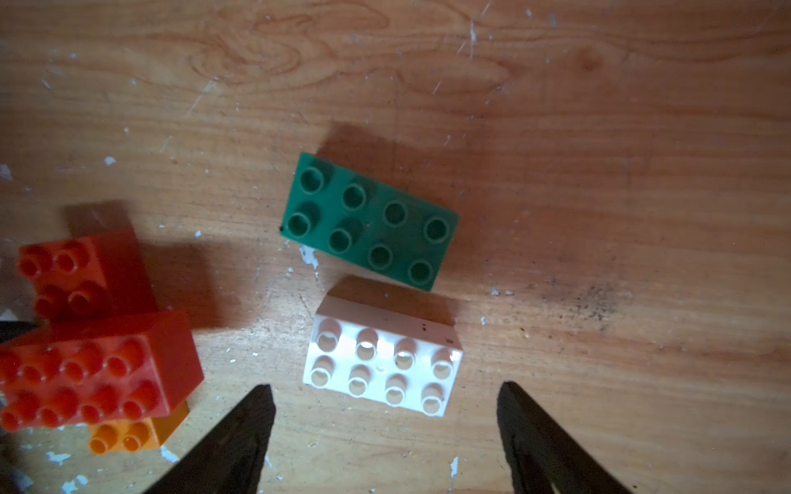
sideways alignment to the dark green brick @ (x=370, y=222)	left: 0.008 m
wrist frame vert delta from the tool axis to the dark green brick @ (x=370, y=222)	up: 0.046 m
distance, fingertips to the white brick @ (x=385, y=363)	0.024 m
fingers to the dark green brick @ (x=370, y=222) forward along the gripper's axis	0.036 m
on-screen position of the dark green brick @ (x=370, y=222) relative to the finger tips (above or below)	above
